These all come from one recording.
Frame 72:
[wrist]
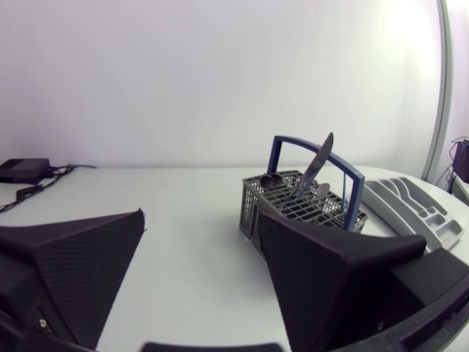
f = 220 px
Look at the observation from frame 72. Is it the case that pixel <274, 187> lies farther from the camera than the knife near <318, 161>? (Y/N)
Y
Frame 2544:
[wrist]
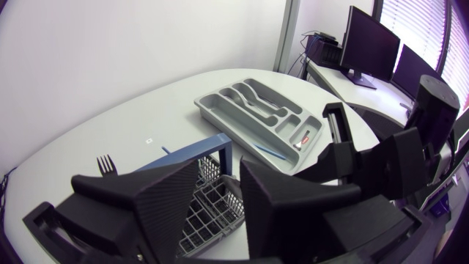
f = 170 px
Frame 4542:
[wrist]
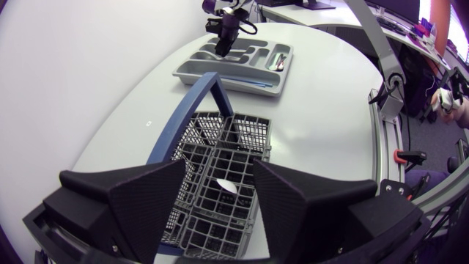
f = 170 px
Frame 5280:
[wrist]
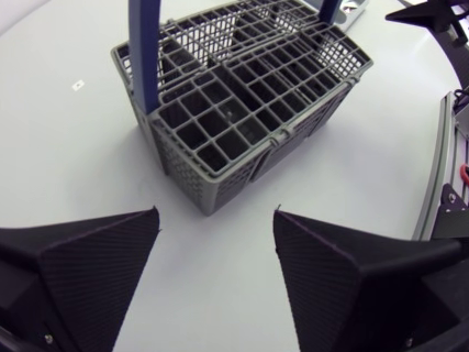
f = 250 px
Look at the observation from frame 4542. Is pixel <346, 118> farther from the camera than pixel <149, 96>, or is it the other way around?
pixel <149, 96>
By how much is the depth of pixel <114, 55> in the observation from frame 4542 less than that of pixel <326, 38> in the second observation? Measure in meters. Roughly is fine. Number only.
0.47
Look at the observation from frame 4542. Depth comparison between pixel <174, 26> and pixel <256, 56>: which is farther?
pixel <174, 26>
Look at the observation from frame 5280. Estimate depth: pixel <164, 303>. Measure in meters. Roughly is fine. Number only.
0.22
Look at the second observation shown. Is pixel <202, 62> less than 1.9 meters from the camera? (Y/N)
Y
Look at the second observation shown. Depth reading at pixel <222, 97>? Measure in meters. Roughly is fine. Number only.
0.53
